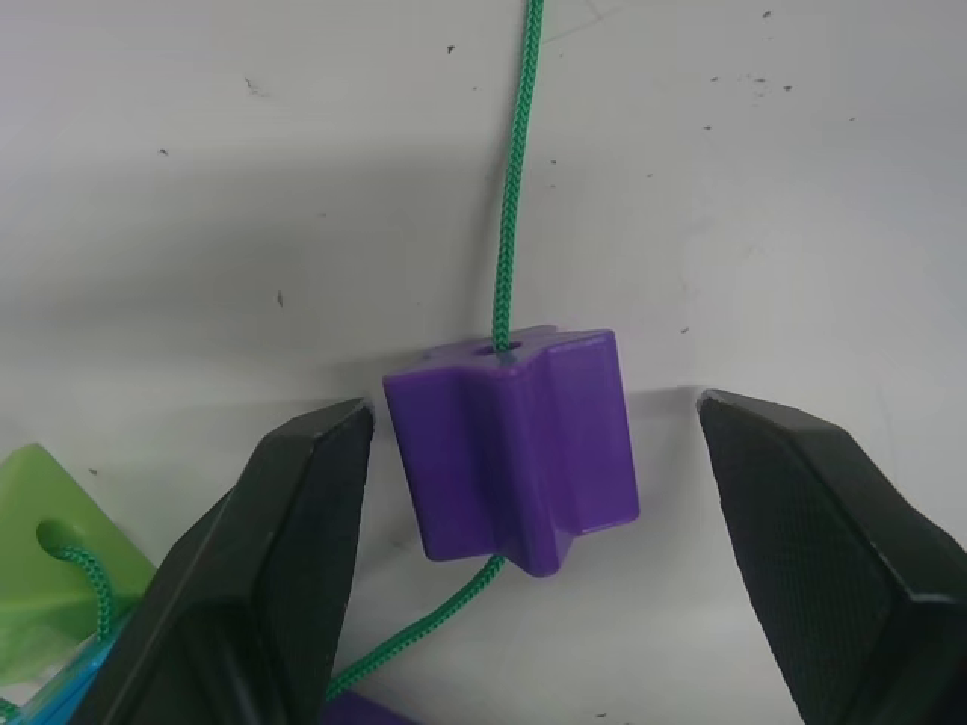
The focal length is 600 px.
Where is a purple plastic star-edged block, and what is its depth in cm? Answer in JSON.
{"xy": [515, 444], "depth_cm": 8.0}
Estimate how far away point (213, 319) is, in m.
0.103
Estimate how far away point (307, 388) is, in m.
0.105
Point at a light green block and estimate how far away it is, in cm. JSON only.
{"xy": [49, 604], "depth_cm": 8.6}
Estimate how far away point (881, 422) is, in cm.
10.8
